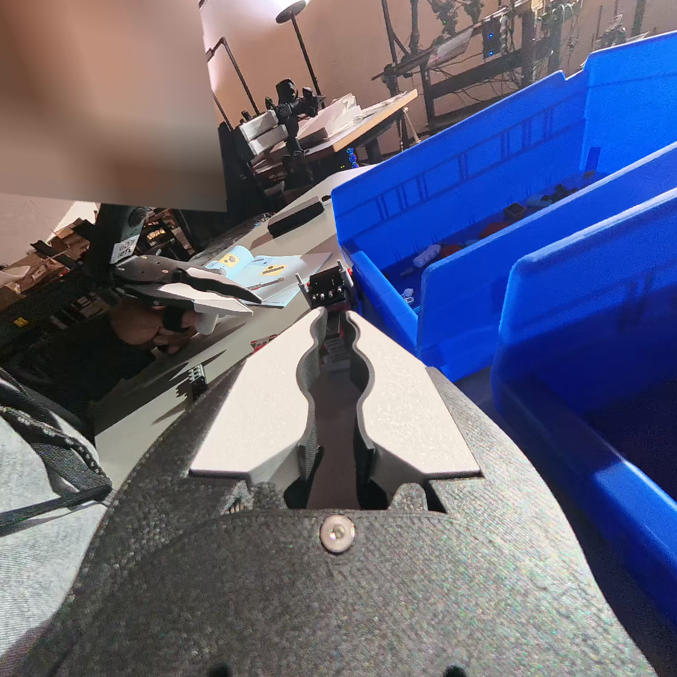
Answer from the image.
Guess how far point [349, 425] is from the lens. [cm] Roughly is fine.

About 21 cm.

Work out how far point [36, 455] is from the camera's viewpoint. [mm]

About 191 mm.

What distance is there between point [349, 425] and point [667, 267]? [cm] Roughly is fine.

About 18 cm.

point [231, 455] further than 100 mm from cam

No.

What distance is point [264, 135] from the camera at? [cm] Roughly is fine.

About 125 cm.

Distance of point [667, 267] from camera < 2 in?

No.

